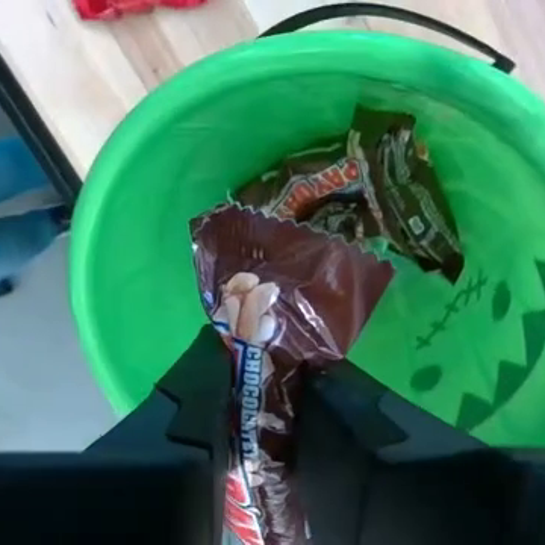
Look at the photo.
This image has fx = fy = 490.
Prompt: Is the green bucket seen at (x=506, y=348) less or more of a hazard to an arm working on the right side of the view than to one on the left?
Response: More

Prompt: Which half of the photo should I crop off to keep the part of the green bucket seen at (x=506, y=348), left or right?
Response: Left

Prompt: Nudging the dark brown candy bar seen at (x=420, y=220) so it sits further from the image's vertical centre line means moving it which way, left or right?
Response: Right

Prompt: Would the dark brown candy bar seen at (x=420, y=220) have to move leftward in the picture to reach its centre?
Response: Yes

